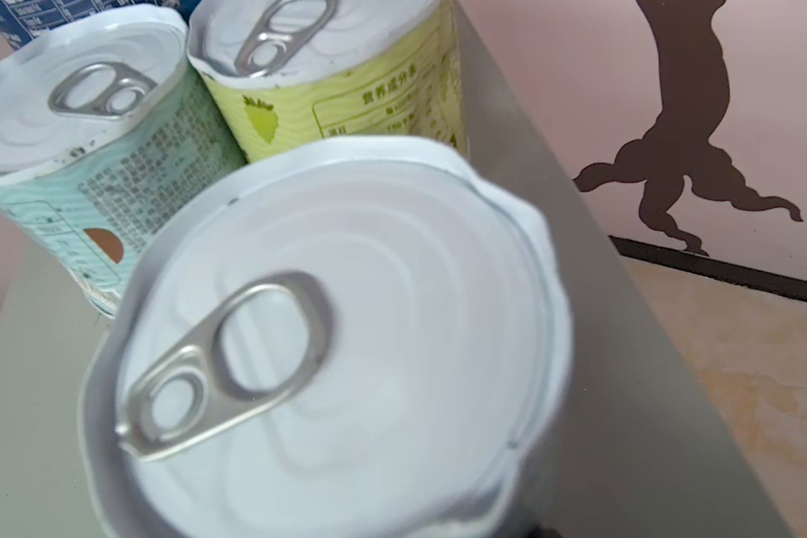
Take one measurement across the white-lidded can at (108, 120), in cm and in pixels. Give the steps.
Real size: about 6.8 cm
Edge pixels: (18, 224), (186, 33)
Size in the image = sqrt((186 - 18)^2 + (224 - 33)^2) = 254 px
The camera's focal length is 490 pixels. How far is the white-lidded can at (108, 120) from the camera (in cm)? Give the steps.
Distance = focal length * real size / size in the image = 490 * 6.8 / 254 = 13.1 cm
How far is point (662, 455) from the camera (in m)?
0.109
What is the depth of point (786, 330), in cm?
46.0
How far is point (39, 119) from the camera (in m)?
0.136
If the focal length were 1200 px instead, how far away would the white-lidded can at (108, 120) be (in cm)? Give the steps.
Distance = focal length * real size / size in the image = 1200 * 6.8 / 254 = 32.1 cm
